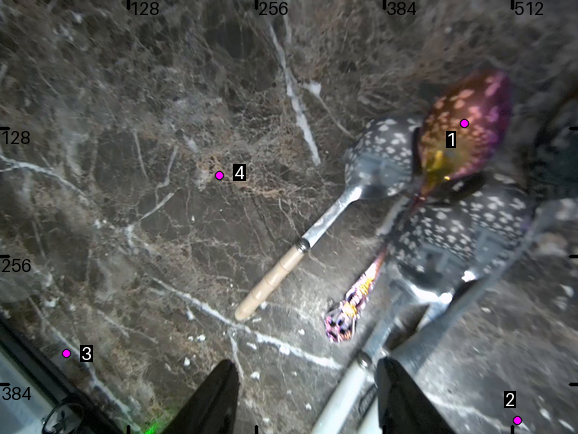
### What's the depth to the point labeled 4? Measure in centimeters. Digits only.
19.0

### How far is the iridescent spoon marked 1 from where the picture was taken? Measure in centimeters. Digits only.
11.5

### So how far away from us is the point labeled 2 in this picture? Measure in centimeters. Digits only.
13.0

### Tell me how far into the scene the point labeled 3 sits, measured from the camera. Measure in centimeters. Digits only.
30.5

